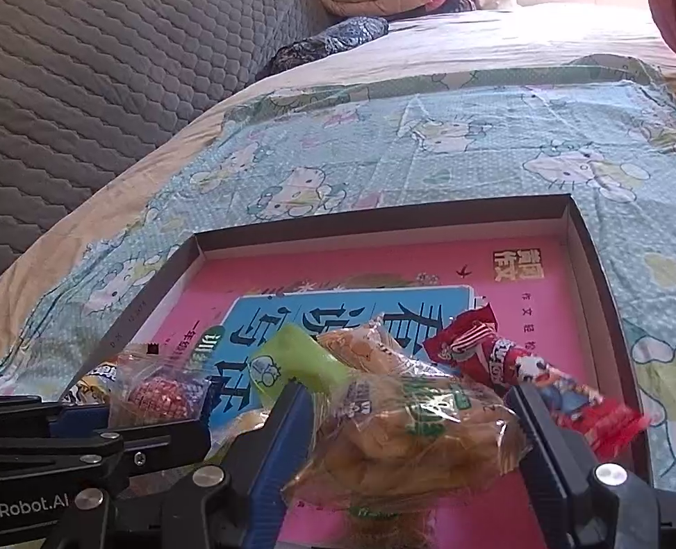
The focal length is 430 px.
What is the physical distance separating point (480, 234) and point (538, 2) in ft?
8.499

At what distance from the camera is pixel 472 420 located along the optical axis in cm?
9.7

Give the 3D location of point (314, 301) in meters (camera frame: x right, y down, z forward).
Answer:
(-0.015, 0.017, 0.277)

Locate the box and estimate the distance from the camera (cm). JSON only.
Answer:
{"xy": [596, 269], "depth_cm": 18.9}

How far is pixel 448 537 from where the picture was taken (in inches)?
5.25

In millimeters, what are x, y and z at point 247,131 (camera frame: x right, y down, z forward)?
(-155, -234, 670)

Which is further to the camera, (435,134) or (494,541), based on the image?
(435,134)

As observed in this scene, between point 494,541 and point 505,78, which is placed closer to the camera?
point 494,541

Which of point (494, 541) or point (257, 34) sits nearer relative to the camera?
point (494, 541)

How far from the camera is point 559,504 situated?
0.063 m

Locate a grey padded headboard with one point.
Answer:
(34, 60)

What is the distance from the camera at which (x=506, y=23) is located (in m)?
1.039

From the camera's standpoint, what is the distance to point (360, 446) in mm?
98

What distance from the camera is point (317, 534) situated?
15.1cm

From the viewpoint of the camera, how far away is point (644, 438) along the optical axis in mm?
109

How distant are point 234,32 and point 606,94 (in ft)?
3.365

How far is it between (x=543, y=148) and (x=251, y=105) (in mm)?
521

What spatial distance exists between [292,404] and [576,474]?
68 millimetres

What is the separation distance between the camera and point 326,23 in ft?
5.276
